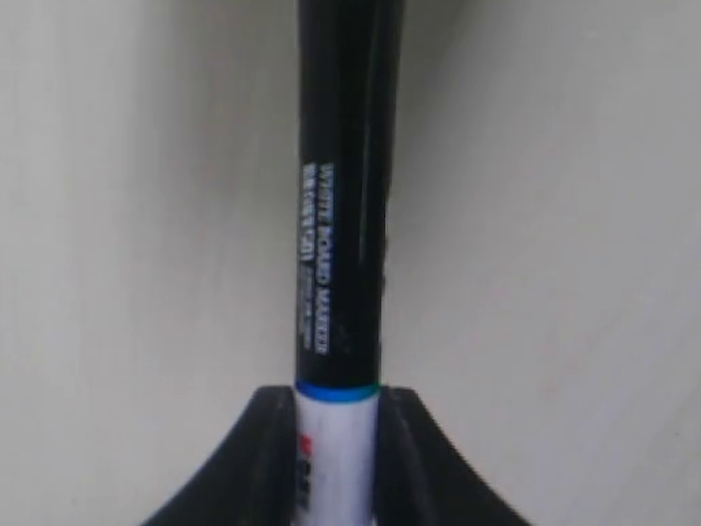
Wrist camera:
1. Say which is more distant from the camera: point (x=370, y=265) or point (x=552, y=96).
[A] point (x=552, y=96)
[B] point (x=370, y=265)
A
2. The black cap at (x=345, y=165) — depth?
[A] 0.095 m
[B] 0.058 m
A
3. Point (x=599, y=455) is how far from the camera?
[A] 0.061 m
[B] 0.272 m
[C] 0.165 m
[D] 0.100 m
C
4. I'd like the distance from the camera to point (x=664, y=332).
[A] 0.082 m
[B] 0.476 m
[C] 0.148 m
[D] 0.265 m
C
5. is point (x=670, y=267) further away than 0.082 m from cam
[A] No
[B] Yes
B
6. Given point (x=585, y=115) and point (x=477, y=343), return the one farther from the camera.
[A] point (x=477, y=343)
[B] point (x=585, y=115)
A
7. Kindly provide the distance between point (x=664, y=332) and the black cap at (x=345, y=165).
[A] 0.195 m
[B] 0.091 m
B
8. how far away is point (x=670, y=267) from point (x=552, y=96)
[A] 0.366 m
[B] 0.182 m
[C] 0.090 m
[D] 0.045 m
D
